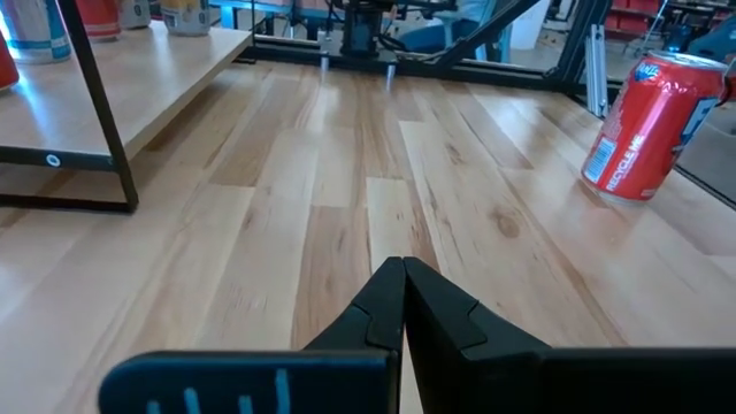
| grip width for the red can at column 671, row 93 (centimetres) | 6.7 |
